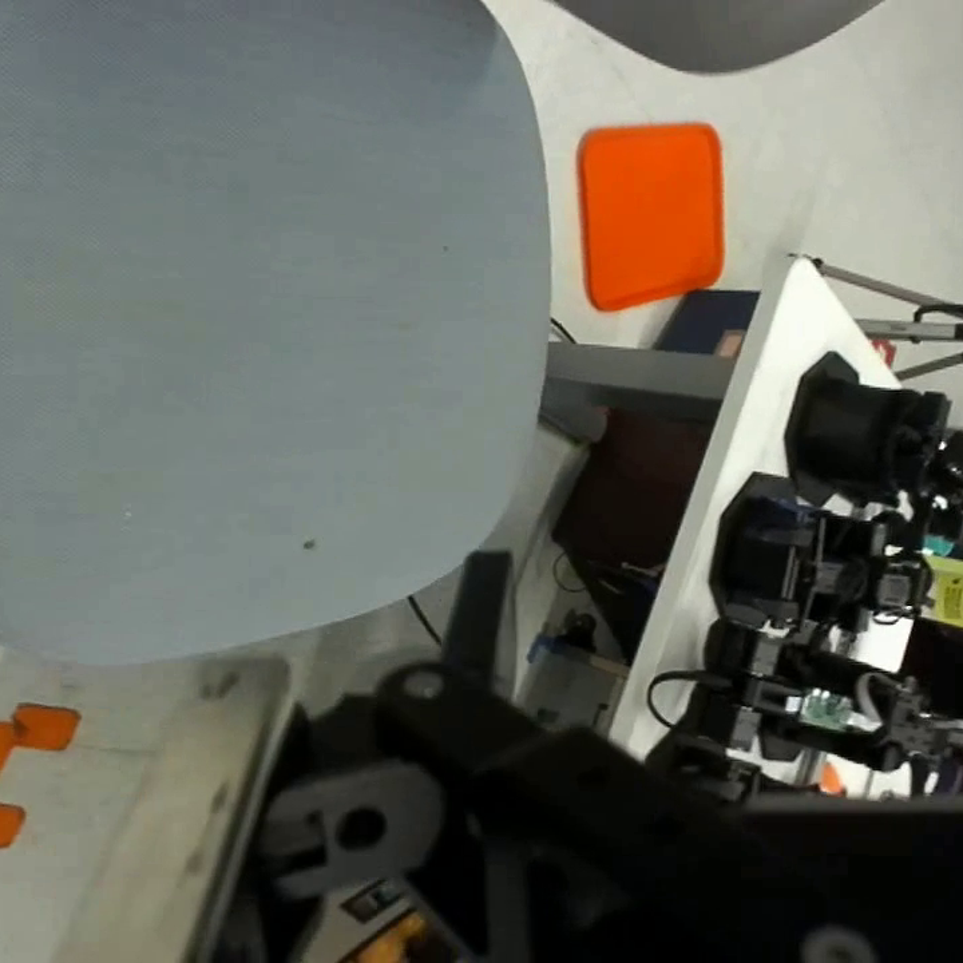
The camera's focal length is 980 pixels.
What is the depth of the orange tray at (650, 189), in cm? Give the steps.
Real span ~ 29.4 cm
Edge pixels: (647, 127), (657, 298)
Apparent span = sqrt((657 - 647)**2 + (298 - 127)**2) = 171 px
Distance from the camera = focal length * real span / apparent span = 980 * 29.4 / 171 = 168.5 cm
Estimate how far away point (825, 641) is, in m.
0.888
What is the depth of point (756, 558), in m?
0.848
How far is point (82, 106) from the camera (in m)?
0.501
